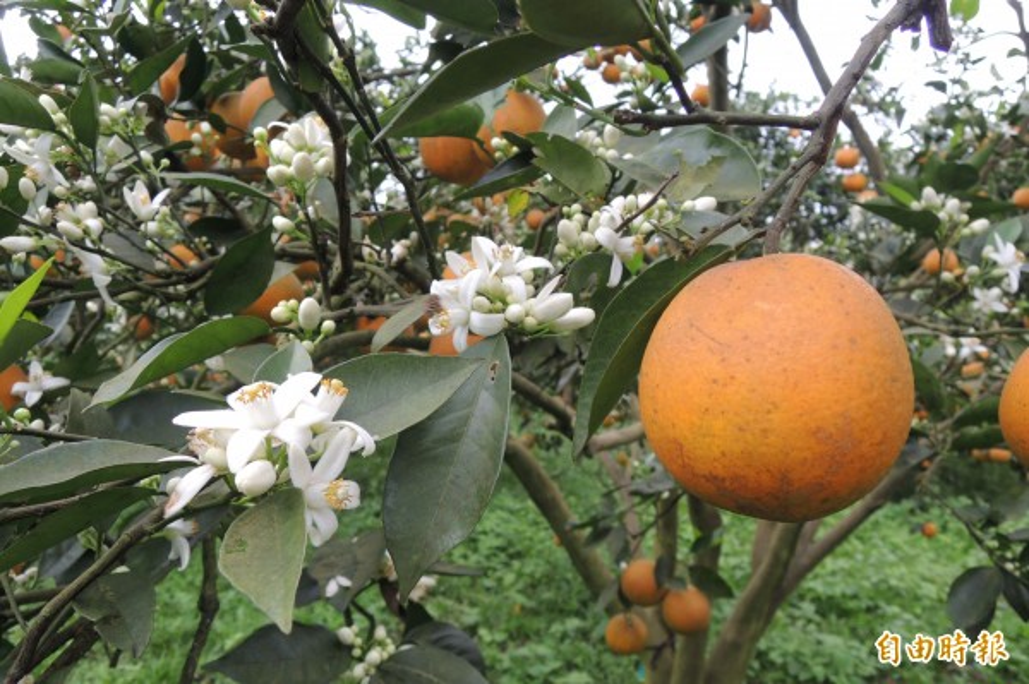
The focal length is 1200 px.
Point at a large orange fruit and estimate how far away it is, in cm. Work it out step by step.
Position in the image: (777, 388)
Edges: (640, 381), (911, 395)
Apparent size = sqrt((911 - 640)^2 + (395 - 381)^2) = 271 px
Actual size: about 7.9 cm
Depth = focal length * actual size / apparent size = 1200 * 7.9 / 271 = 35.0 cm
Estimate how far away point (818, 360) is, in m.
0.344
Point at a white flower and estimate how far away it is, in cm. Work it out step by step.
Position in the image: (258, 417)
Edges: (175, 424), (319, 378)
Apparent size = sqrt((319 - 175)^2 + (424 - 378)^2) = 151 px
Actual size: about 4.3 cm
Depth = focal length * actual size / apparent size = 1200 * 4.3 / 151 = 34.2 cm
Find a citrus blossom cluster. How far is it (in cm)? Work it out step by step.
Position in the image: (276, 448)
Edges: (175, 456), (374, 448)
Apparent size = sqrt((374 - 175)^2 + (456 - 448)^2) = 199 px
Actual size: about 5.7 cm
Depth = focal length * actual size / apparent size = 1200 * 5.7 / 199 = 34.4 cm
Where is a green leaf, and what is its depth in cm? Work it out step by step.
Position in the image: (448, 468)
Edges: (400, 595), (506, 342)
Apparent size = sqrt((506 - 400)^2 + (595 - 342)^2) = 274 px
Actual size: about 8.5 cm
Depth = focal length * actual size / apparent size = 1200 * 8.5 / 274 = 37.2 cm
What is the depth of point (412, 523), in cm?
36.5
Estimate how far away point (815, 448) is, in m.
0.343
